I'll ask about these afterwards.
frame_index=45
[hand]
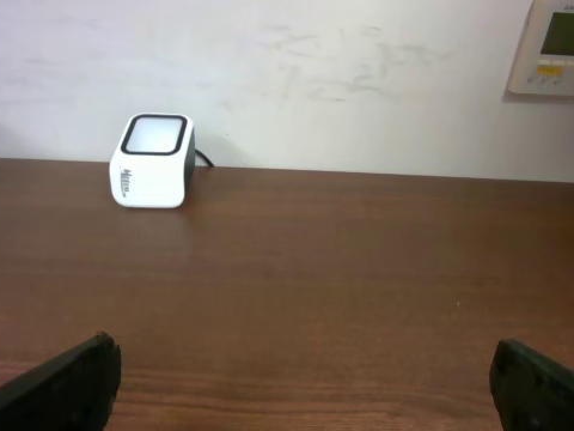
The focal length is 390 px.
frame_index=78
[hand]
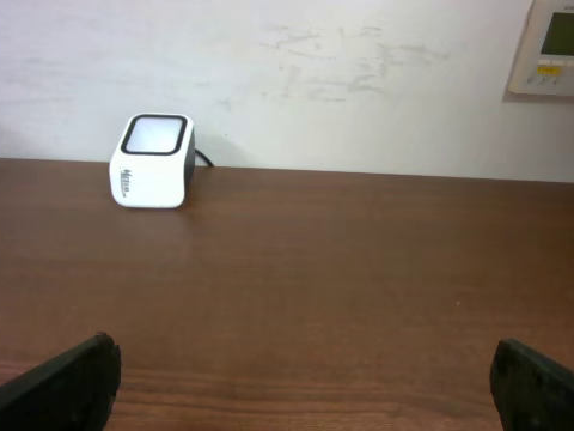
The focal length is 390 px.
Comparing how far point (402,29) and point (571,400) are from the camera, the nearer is point (571,400).
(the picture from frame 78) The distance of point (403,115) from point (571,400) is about 563 mm.
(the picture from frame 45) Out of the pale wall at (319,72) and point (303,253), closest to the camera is point (303,253).
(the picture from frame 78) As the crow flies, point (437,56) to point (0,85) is 633 mm.
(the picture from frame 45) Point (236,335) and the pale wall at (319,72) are 394 mm apart.
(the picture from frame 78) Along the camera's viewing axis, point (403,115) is 581 mm out.
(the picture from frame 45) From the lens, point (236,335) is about 323 mm away.
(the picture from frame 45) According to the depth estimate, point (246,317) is 341 mm from the camera.
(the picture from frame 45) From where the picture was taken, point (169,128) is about 529 mm away.
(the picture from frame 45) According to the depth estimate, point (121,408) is 263 mm from the camera.
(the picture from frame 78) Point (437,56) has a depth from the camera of 536 mm.
